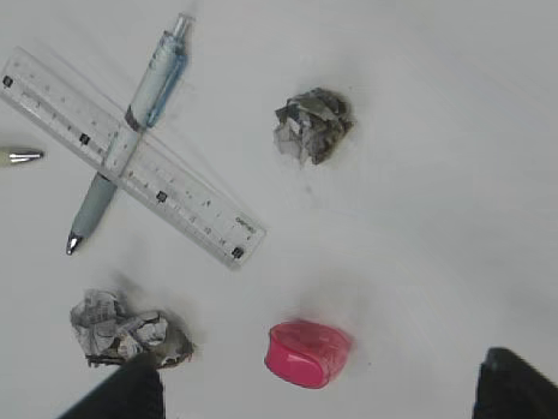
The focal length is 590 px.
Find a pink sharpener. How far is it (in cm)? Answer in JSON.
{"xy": [307, 355], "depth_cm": 27.9}
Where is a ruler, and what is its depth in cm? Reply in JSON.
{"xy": [166, 187], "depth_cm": 31.2}
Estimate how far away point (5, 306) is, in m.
0.369
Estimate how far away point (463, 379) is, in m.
0.298
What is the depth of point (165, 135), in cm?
31.6
